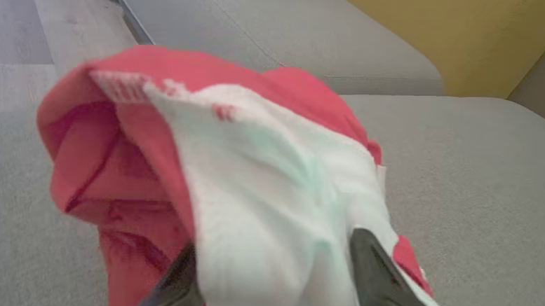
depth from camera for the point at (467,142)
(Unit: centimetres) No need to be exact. 52 centimetres
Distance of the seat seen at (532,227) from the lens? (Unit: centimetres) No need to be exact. 39 centimetres
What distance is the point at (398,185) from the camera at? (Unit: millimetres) 381 millimetres
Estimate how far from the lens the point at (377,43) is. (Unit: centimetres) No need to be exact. 81 centimetres
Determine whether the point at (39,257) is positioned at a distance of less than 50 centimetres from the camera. yes
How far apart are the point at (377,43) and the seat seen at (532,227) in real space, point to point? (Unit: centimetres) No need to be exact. 54 centimetres
